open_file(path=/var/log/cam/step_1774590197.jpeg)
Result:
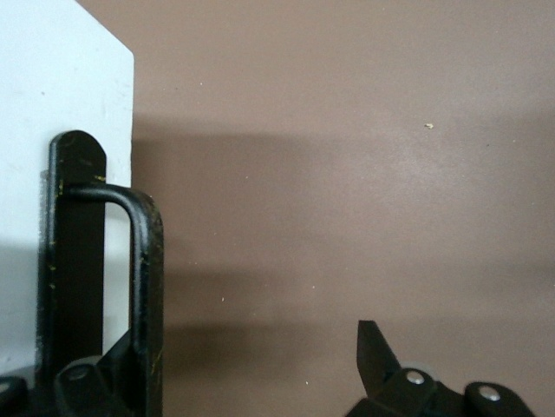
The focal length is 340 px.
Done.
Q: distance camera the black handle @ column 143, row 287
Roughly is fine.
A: 5 inches
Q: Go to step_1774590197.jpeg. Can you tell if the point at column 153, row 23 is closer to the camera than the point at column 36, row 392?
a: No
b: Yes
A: a
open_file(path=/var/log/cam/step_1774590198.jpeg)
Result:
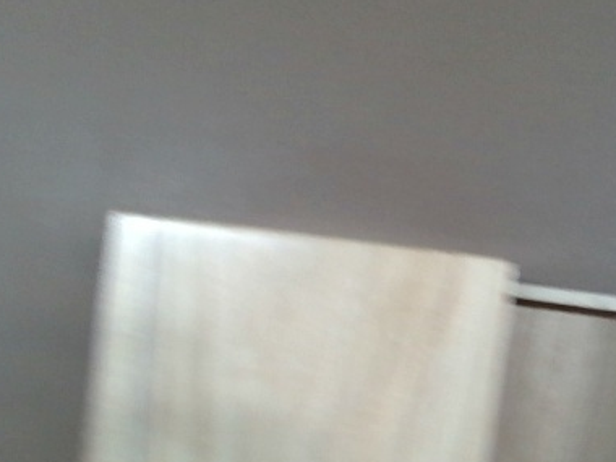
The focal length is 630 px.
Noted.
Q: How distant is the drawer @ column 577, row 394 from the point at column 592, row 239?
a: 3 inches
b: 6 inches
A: b
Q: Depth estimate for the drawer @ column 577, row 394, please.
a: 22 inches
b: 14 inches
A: a
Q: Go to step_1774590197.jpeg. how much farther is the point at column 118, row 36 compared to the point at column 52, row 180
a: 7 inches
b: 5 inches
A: a
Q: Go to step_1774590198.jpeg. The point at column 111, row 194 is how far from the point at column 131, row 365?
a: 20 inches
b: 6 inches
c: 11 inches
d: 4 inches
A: c
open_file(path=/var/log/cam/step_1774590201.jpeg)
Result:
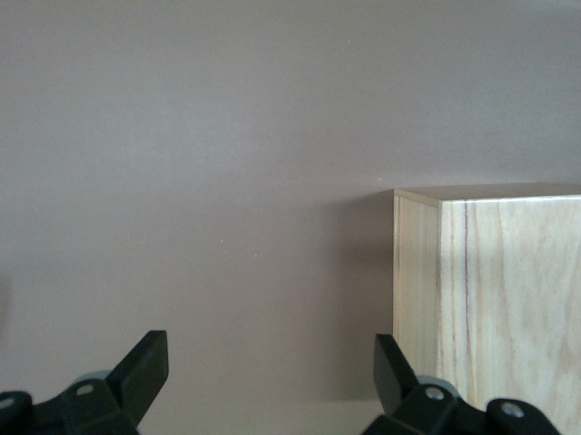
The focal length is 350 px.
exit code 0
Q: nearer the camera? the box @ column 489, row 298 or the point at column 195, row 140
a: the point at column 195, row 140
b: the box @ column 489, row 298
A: b
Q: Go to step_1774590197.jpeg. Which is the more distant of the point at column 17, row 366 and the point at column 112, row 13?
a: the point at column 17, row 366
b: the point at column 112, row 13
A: b
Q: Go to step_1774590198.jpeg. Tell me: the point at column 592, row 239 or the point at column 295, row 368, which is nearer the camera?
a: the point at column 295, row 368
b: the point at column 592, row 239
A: a
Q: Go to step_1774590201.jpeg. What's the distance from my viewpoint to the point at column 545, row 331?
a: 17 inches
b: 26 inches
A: a
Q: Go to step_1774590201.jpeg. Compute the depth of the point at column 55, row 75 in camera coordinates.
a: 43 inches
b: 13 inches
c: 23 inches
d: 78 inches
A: c
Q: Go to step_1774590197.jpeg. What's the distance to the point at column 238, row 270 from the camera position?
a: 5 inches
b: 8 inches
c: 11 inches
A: c
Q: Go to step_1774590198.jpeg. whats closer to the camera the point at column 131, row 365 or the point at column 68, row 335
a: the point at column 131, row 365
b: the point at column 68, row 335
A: a
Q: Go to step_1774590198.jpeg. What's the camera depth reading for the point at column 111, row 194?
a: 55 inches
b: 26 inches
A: b
